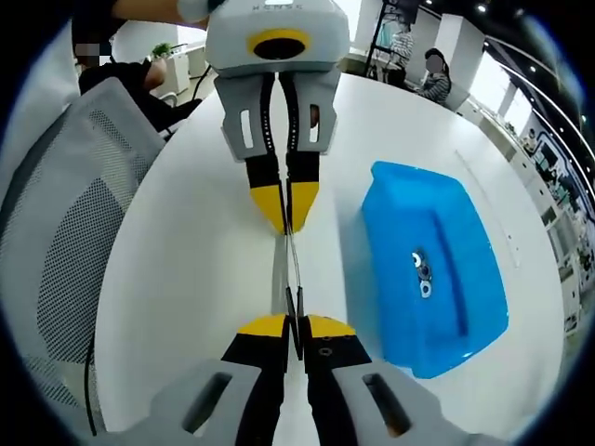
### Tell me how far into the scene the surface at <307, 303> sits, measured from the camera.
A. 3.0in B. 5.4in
B.

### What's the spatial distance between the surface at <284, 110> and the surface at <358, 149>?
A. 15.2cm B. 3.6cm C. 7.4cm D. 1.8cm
A.

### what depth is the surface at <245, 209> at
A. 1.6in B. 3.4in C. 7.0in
C.

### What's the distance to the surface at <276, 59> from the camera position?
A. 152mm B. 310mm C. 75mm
C.

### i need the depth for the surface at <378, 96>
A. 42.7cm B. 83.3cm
A.

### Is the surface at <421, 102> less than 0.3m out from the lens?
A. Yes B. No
B.

